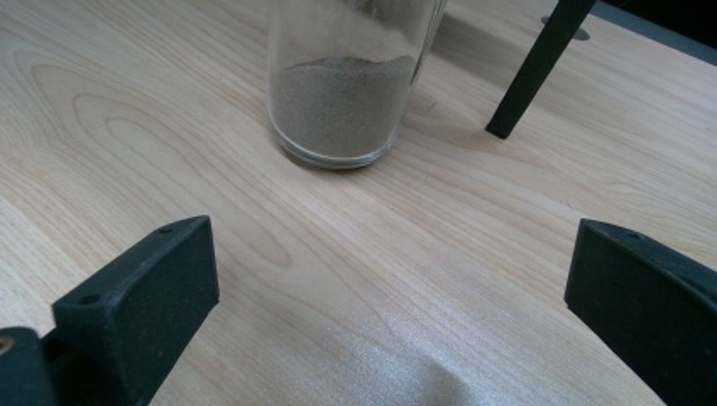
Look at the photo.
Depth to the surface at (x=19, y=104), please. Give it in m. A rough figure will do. about 0.14 meters
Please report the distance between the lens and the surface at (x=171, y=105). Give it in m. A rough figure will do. about 0.15 meters
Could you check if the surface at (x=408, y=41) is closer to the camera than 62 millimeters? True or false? false
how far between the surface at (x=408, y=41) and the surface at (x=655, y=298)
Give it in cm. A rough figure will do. about 9 centimeters
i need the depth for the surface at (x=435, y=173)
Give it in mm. about 161 millimeters
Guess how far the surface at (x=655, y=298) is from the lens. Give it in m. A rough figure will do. about 0.07 meters
